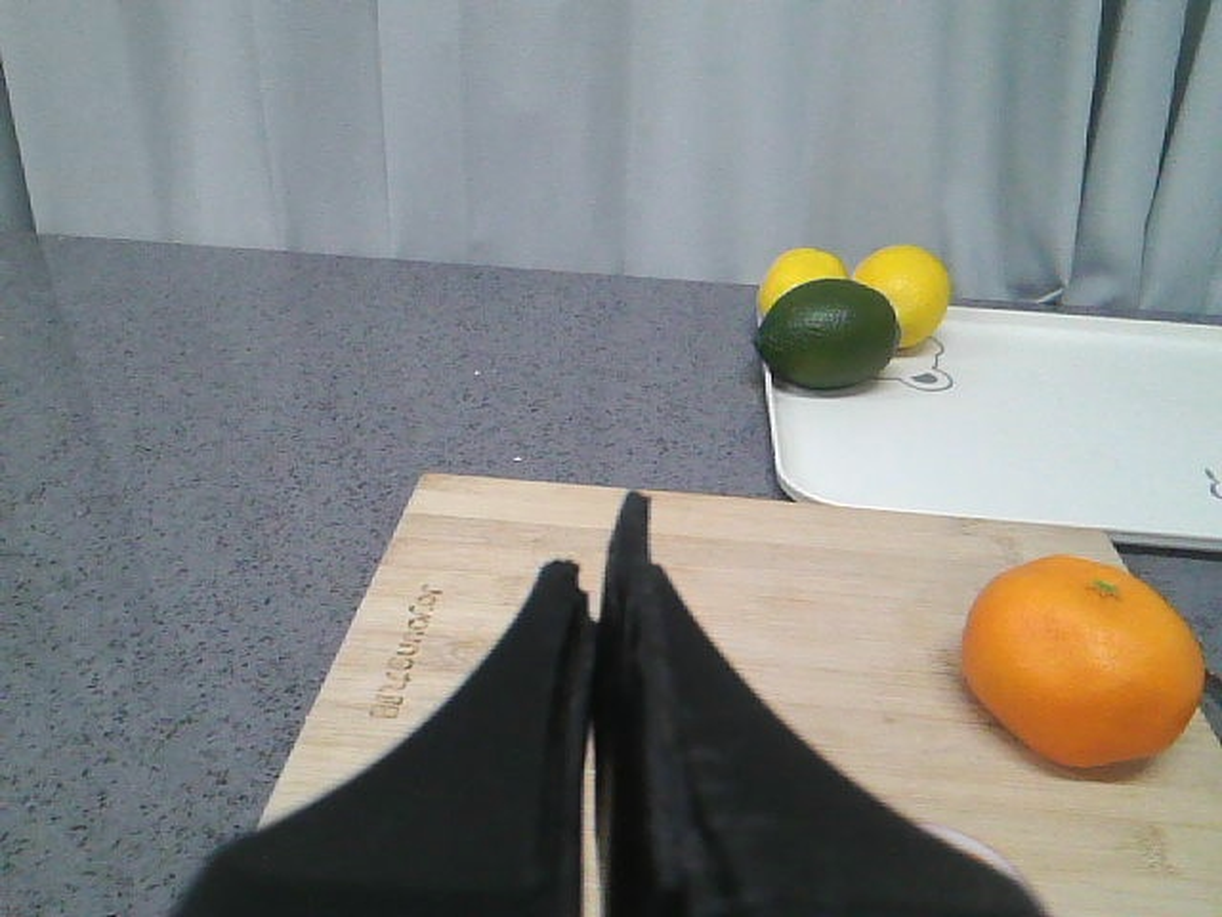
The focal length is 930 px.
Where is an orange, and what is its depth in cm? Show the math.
Pixel: (1079, 658)
Edge pixels: (1019, 739), (1143, 584)
Apparent span = sqrt((1143 - 1019)^2 + (739 - 584)^2) = 198 px
Physical span ≈ 6.9 cm
Distance = focal length * physical span / apparent span = 930 * 6.9 / 198 = 32.4 cm
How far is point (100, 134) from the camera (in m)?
0.731
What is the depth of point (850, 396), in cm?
59.3
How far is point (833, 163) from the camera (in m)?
0.701
